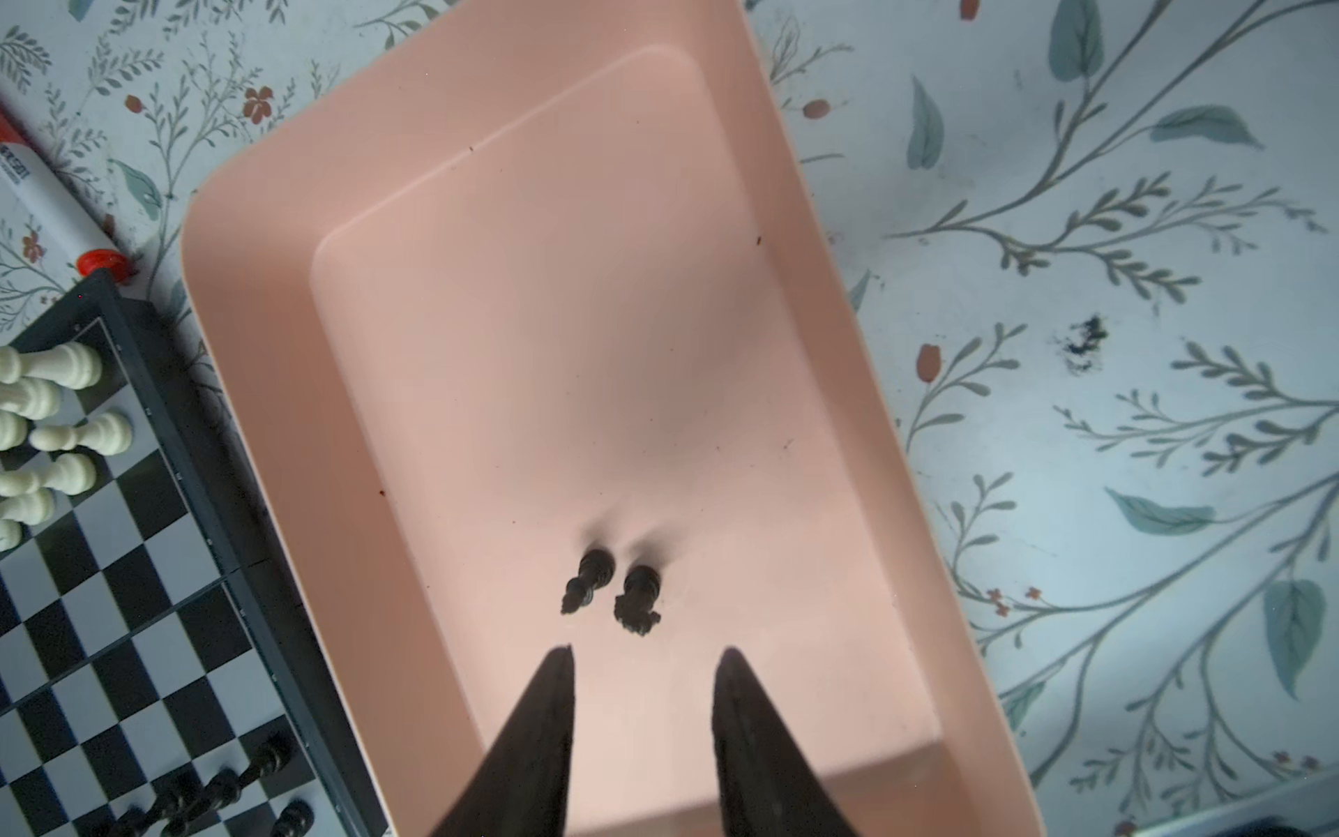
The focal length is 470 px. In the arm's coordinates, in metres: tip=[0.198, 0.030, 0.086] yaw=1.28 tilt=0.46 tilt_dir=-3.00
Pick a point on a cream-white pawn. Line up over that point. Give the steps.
Cream-white pawn: pixel (109, 434)
Going straight down, the gripper lands at: (683, 548)
Gap right in the picture ≈ -0.220 m
Gap up in the picture ≈ 0.037 m
Picture right, in the arm's axes = (cos(yaw), sin(yaw)) = (cos(1.28), sin(1.28)) = (0.287, 0.958)
Picture up, in the arm's axes = (-sin(yaw), cos(yaw)) = (-0.958, 0.287)
Move = gap right × picture right + gap up × picture up = -0.220 × (0.287, 0.958) + 0.037 × (-0.958, 0.287) = (-0.099, -0.200) m
Goal = tip + move = (0.198, 0.030) + (-0.099, -0.200) = (0.099, -0.170) m
Distance to move = √((-0.099)² + (-0.200)²) = 0.223 m
Already lined up (within 0.02 m)? 0.223 ≥ 0.02, so no
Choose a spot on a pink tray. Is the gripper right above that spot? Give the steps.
Pink tray: pixel (513, 280)
Going straight down, the gripper lands at: (683, 548)
Gap right in the picture ≈ -0.062 m
Gap up in the picture ≈ 0.090 m
Picture right, in the arm's axes = (cos(yaw), sin(yaw)) = (cos(1.28), sin(1.28)) = (0.287, 0.958)
Picture up, in the arm's axes = (-sin(yaw), cos(yaw)) = (-0.958, 0.287)
Move = gap right × picture right + gap up × picture up = -0.062 × (0.287, 0.958) + 0.090 × (-0.958, 0.287) = (-0.104, -0.034) m
Goal = tip + move = (0.198, 0.030) + (-0.104, -0.034) = (0.094, -0.004) m
Distance to move = √((-0.104)² + (-0.034)²) = 0.109 m
Lined up (within 0.02 m)? 0.109 ≥ 0.02, so no
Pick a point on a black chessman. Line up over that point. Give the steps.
Black chessman: pixel (225, 786)
Going straight down, the gripper lands at: (683, 548)
Gap right in the picture ≈ -0.163 m
Gap up in the picture ≈ -0.082 m
Picture right, in the arm's axes = (cos(yaw), sin(yaw)) = (cos(1.28), sin(1.28)) = (0.287, 0.958)
Picture up, in the arm's axes = (-sin(yaw), cos(yaw)) = (-0.958, 0.287)
Move = gap right × picture right + gap up × picture up = -0.163 × (0.287, 0.958) + (-0.082) × (-0.958, 0.287) = (0.032, -0.180) m
Goal = tip + move = (0.198, 0.030) + (0.032, -0.180) = (0.230, -0.150) m
Distance to move = √(0.032² + (-0.180)²) = 0.183 m
Already lined up (within 0.02 m)? 0.183 ≥ 0.02, so no
